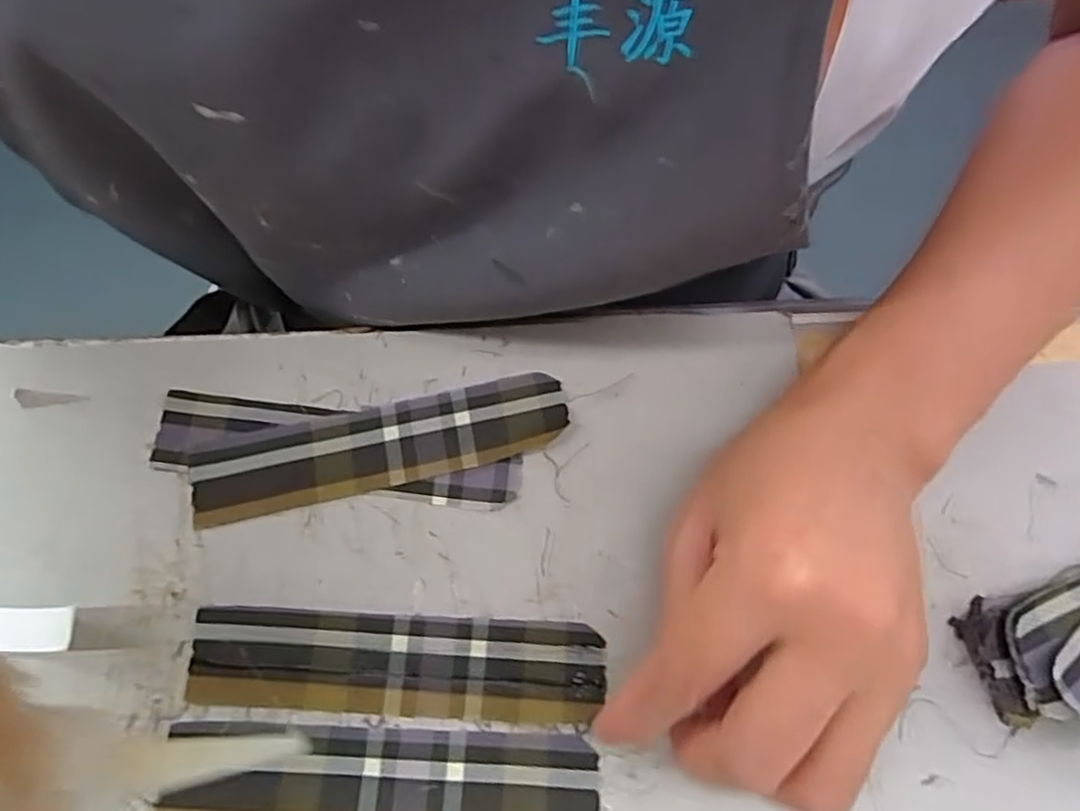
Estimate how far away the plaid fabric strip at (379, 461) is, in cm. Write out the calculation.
Endpoints: (192, 491), (567, 406)
Physical size ≈ 14.7 cm
Apparent size = √((567 − 192)² + (491 − 406)²) = 385 px
Focal length ≈ 700 px
Distance from the camera = focal length × physical size ÷ apparent size = 700 × 14.7 ÷ 385 = 26.7 cm
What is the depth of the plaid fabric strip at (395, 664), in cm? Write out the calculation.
Endpoints: (190, 659), (605, 678)
Physical size ≈ 14.3 cm
Apparent size = √((605 − 190)² + (678 − 659)²) = 415 px
Distance from the camera = focal length × physical size ÷ apparent size = 700 × 14.3 ÷ 415 = 24.1 cm
